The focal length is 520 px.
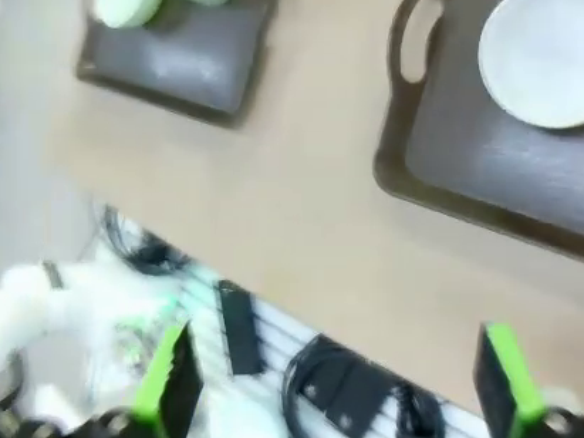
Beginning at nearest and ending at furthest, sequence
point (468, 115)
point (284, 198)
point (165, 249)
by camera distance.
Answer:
point (468, 115) < point (284, 198) < point (165, 249)

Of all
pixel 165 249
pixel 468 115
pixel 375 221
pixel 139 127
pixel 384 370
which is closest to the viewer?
pixel 468 115

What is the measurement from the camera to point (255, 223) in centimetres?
55.9

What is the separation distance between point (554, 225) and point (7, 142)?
328.8cm

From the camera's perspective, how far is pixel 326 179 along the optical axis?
50.5 cm

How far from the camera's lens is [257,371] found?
73.6 centimetres

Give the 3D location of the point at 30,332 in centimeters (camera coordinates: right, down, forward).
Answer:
(-39.8, 17.4, 70.5)

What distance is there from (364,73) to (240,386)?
1.675 feet

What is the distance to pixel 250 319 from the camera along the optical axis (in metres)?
0.748

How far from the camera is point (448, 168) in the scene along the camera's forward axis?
0.425 meters

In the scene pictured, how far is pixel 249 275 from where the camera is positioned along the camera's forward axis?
22.21 inches

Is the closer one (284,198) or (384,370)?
(284,198)

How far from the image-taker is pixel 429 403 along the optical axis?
0.577 metres

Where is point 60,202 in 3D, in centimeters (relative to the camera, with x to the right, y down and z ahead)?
(-119.0, -7.1, 246.9)

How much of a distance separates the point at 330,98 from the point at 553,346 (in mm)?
311

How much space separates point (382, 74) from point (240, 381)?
0.514 m

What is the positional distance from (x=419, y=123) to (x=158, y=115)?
368 mm

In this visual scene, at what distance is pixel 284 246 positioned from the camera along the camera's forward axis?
21.09 inches

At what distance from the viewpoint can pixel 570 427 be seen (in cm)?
8.7

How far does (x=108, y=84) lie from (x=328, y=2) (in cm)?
36.6

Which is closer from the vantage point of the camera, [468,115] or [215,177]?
[468,115]

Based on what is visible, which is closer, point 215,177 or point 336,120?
point 336,120

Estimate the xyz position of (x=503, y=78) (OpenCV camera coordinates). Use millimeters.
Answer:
(157, -103, 351)
